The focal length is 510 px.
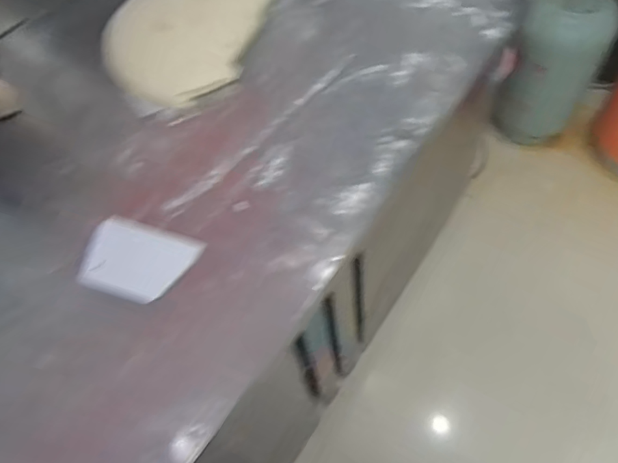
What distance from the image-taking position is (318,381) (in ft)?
3.36

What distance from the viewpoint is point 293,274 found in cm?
71.4

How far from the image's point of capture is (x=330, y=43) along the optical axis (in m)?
0.97

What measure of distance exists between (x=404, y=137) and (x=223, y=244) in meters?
0.33

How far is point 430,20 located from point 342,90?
27.5 centimetres

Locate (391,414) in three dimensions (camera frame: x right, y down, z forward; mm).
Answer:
(221, 490, 1333)

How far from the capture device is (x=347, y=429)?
1323 mm

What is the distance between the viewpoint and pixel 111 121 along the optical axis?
34.57 inches

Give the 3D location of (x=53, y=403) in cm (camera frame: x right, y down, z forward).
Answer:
(-29.7, 20.4, 65.0)

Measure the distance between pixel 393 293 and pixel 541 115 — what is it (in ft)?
2.46

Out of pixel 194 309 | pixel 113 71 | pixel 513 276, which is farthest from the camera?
pixel 513 276

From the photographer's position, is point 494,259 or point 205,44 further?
point 494,259

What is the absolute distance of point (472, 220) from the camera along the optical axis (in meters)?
1.46

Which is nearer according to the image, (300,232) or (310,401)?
(300,232)

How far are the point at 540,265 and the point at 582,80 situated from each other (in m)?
0.60

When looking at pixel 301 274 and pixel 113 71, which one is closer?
pixel 301 274

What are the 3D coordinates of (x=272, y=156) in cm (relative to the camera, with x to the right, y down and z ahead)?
(-5.4, -11.7, 82.5)

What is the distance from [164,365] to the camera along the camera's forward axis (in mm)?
660

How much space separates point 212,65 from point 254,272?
1.298 ft

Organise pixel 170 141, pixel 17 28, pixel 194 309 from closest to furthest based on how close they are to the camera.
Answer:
pixel 194 309 → pixel 170 141 → pixel 17 28

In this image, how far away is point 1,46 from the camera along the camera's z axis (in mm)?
1017

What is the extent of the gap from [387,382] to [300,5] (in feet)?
3.12

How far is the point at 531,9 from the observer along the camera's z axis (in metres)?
1.42
